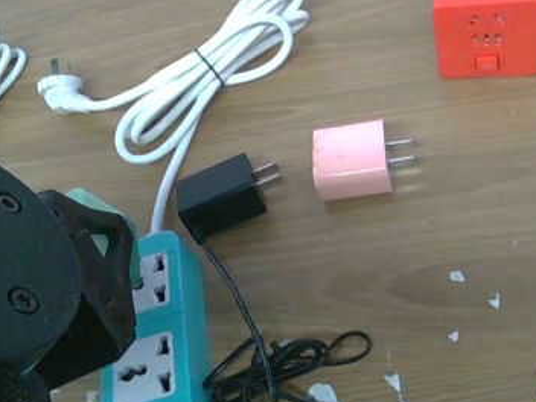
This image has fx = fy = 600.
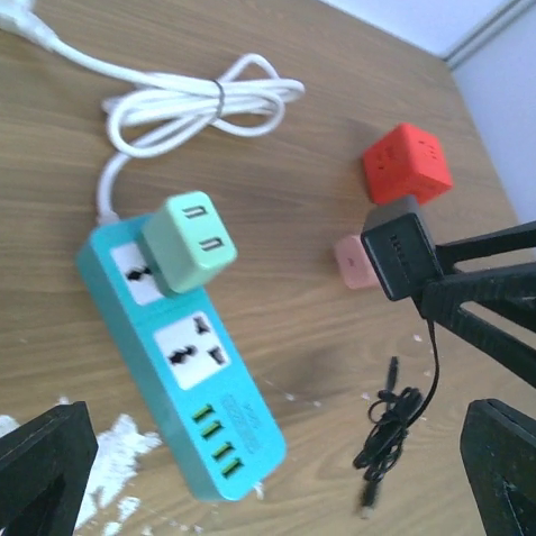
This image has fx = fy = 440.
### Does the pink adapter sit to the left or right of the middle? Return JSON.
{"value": "right"}

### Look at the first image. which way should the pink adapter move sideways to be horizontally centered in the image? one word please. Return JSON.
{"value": "left"}

